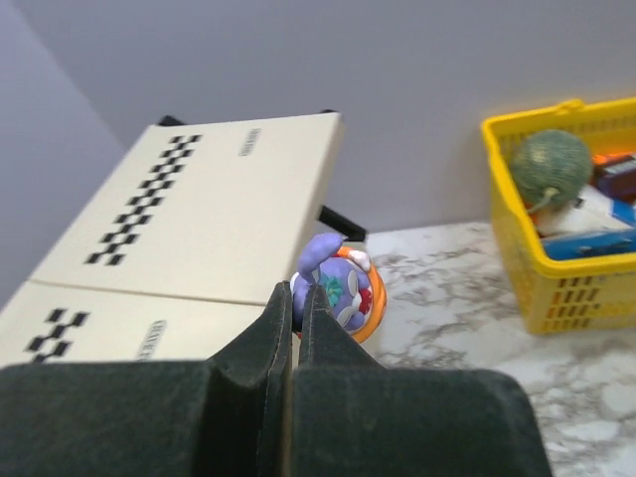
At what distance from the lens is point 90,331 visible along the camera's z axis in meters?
0.296

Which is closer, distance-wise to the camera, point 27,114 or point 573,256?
point 573,256

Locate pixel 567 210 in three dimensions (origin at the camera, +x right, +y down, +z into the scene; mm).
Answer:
(400, -54, 624)

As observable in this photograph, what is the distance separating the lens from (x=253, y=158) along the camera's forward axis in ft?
1.290

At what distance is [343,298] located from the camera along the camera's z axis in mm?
173

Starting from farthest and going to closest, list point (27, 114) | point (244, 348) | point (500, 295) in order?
point (500, 295)
point (27, 114)
point (244, 348)

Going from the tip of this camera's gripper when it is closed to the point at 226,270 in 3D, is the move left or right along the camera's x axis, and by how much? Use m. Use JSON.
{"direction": "left", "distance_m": 0.067}

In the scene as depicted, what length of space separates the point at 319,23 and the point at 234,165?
0.299 m

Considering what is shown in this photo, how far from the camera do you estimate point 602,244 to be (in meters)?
0.444

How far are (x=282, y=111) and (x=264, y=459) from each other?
650mm

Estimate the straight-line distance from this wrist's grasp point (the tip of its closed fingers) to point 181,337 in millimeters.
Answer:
161

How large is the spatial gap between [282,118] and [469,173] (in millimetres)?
457

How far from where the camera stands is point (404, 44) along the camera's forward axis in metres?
0.572

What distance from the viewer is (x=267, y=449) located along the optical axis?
0.064 meters

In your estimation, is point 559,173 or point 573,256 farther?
point 559,173

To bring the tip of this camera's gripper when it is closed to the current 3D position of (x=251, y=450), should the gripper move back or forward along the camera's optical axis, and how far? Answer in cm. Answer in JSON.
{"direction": "back", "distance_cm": 8.9}

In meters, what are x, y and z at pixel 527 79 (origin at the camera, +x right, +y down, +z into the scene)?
(0.324, -0.258, 0.605)

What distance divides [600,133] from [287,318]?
76.0 centimetres

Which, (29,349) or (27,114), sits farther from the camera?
(27,114)

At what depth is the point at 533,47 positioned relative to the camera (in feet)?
1.867

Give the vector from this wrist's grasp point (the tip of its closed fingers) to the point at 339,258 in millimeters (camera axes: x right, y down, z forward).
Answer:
(15, -12, 31)

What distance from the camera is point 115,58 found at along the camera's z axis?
0.592 m

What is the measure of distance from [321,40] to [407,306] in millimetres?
476

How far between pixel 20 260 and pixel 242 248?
362mm

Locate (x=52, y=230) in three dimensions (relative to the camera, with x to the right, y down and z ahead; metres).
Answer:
(-0.375, -0.019, 0.539)

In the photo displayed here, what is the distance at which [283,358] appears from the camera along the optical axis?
8.0cm

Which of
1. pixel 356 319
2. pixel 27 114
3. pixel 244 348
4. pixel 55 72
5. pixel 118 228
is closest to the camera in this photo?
pixel 244 348
